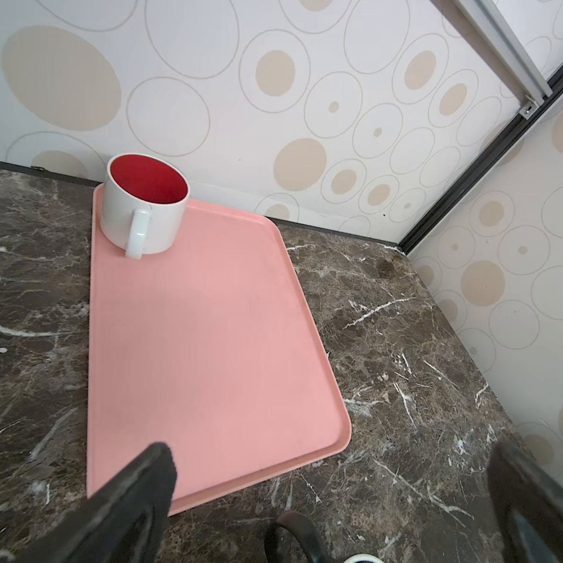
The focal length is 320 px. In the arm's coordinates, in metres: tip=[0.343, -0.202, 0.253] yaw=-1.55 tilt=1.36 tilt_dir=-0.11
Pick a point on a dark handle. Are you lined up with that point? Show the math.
Dark handle: at (297, 522)
Going straight down, the gripper lands: below the image
Error right in the image ≈ 0.082 m
Error up in the image ≈ 0.030 m
Image right, in the arm's axes = (cos(yaw), sin(yaw)) = (cos(-1.55), sin(-1.55)) = (0.021, -1.000)
Image up, in the arm's axes = (-sin(yaw), cos(yaw)) = (1.000, 0.021)
Move = error right × image right + error up × image up = 0.082 × (0.021, -1.000) + 0.030 × (1.000, 0.021) = (0.032, -0.081) m
Goal = tip + move = (0.343, -0.202) + (0.032, -0.081) = (0.375, -0.283) m
Length of the move = √(0.032² + (-0.081)²) = 0.087 m
Lined up (within 0.02 m)? 0.087 ≥ 0.02, so no
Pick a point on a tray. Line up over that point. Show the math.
Tray: at (212, 378)
Going straight down, the gripper lands: below the image
Error right in the image ≈ 0.005 m
Error up in the image ≈ 0.159 m
Image right, in the arm's axes = (cos(yaw), sin(yaw)) = (cos(-1.55), sin(-1.55)) = (0.021, -1.000)
Image up, in the arm's axes = (-sin(yaw), cos(yaw)) = (1.000, 0.021)
Move = error right × image right + error up × image up = 0.005 × (0.021, -1.000) + 0.159 × (1.000, 0.021) = (0.159, -0.002) m
Goal = tip + move = (0.343, -0.202) + (0.159, -0.002) = (0.502, -0.204) m
Length of the move = √(0.159² + (-0.002)²) = 0.159 m
Lined up to begin with (within 0.02 m)? 0.159 ≥ 0.02, so no
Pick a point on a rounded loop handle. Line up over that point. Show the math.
Rounded loop handle: at (140, 216)
Going straight down, the gripper lands: below the image
Error right in the image ≈ -0.127 m
Error up in the image ≈ 0.259 m
Image right, in the arm's axes = (cos(yaw), sin(yaw)) = (cos(-1.55), sin(-1.55)) = (0.021, -1.000)
Image up, in the arm's axes = (-sin(yaw), cos(yaw)) = (1.000, 0.021)
Move = error right × image right + error up × image up = -0.127 × (0.021, -1.000) + 0.259 × (1.000, 0.021) = (0.256, 0.132) m
Goal = tip + move = (0.343, -0.202) + (0.256, 0.132) = (0.599, -0.070) m
Length of the move = √(0.256² + 0.132²) = 0.288 m
Lined up to begin with (within 0.02 m)? 0.288 ≥ 0.02, so no
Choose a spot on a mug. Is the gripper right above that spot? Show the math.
Mug: at (147, 188)
Going straight down, the gripper lands: below the image
Error right in the image ≈ -0.146 m
Error up in the image ≈ 0.332 m
Image right, in the arm's axes = (cos(yaw), sin(yaw)) = (cos(-1.55), sin(-1.55)) = (0.021, -1.000)
Image up, in the arm's axes = (-sin(yaw), cos(yaw)) = (1.000, 0.021)
Move = error right × image right + error up × image up = -0.146 × (0.021, -1.000) + 0.332 × (1.000, 0.021) = (0.329, 0.153) m
Goal = tip + move = (0.343, -0.202) + (0.329, 0.153) = (0.672, -0.049) m
Length of the move = √(0.329² + 0.153²) = 0.363 m
Lined up (within 0.02 m)? 0.363 ≥ 0.02, so no
